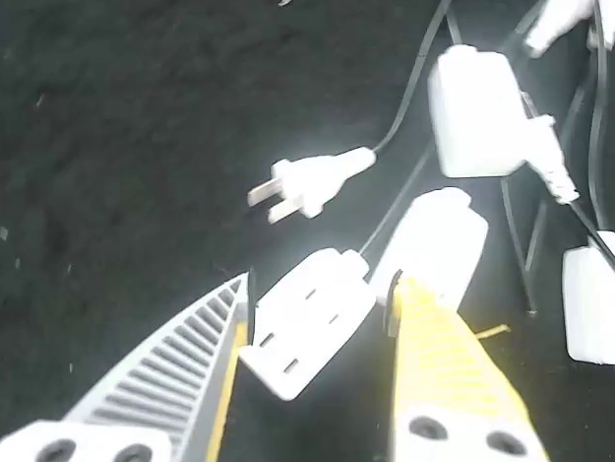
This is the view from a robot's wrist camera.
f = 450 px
what is distance of the socket @ (309, 333) to the camera
Give it in millimetres. Answer in JSON. -> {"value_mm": 145}
Now determine: the point at (67, 348) or the point at (123, 402), which is farther from the camera? Answer in JSON. -> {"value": "point at (67, 348)"}
what is distance of the point at (331, 404) to the camera
Give it in millimetres. Answer in JSON. -> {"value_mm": 166}
Measure the straight-line distance from the socket @ (309, 333) to the point at (123, 402). Give it in millimetres. Answer in JSON. -> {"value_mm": 72}
Where along the depth axis is the point at (233, 230), counting from the camera in millimetres? Answer in JSON. -> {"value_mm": 160}
Compute the depth of the point at (454, 135) in camera coordinates. Give it in millimetres. Answer in JSON. -> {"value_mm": 167}
